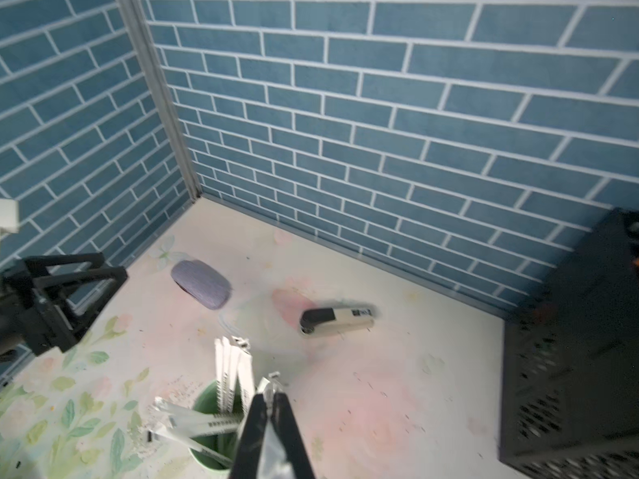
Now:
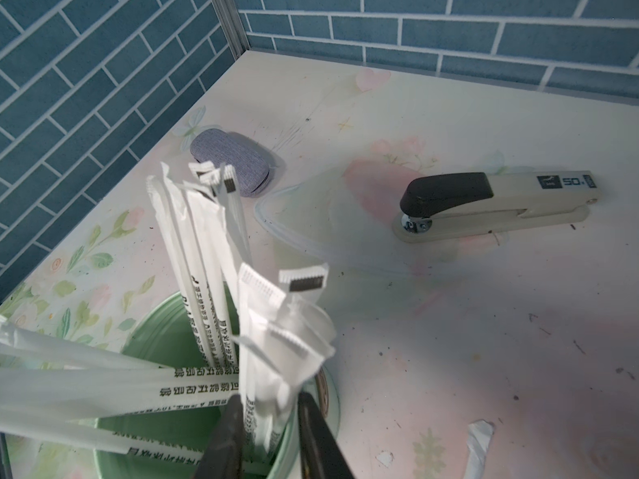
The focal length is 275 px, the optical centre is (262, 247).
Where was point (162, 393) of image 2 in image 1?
[209, 425]
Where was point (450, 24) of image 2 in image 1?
[318, 219]
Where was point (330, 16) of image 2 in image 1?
[258, 196]
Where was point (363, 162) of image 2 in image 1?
[280, 290]
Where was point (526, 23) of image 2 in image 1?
[348, 229]
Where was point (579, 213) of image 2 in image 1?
[370, 323]
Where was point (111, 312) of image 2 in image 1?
[114, 397]
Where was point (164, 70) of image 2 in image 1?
[143, 209]
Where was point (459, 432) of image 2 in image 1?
[328, 433]
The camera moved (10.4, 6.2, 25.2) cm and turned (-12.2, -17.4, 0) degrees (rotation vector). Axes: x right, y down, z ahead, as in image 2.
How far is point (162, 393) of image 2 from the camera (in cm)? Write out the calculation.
In image 1: (209, 425)
Lens distortion: small, but non-square pixels can throw off triangulation
Estimated depth ≈ 15.1 cm
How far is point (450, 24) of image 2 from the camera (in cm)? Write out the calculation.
In image 1: (318, 219)
Lens distortion: small, but non-square pixels can throw off triangulation
Estimated depth ≈ 35.9 cm
